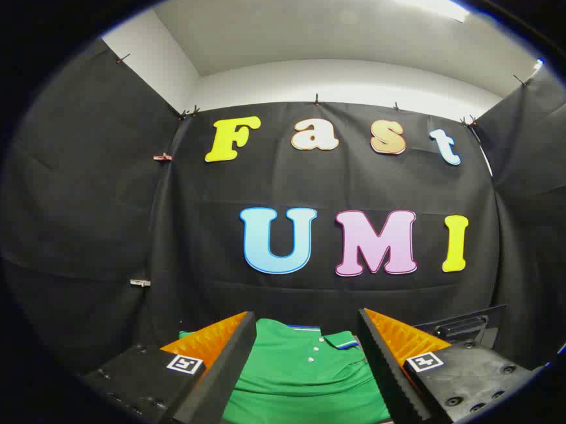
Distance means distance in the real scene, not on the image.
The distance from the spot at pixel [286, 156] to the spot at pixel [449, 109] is 52 in.
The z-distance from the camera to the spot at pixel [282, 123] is 40 in.
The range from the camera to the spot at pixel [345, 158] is 37 in.
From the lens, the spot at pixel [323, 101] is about 41 in away.
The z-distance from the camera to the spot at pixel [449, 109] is 38 in.
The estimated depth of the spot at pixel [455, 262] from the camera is 29 in.
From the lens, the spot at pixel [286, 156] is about 38 in away.
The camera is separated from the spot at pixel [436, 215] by 32 in.
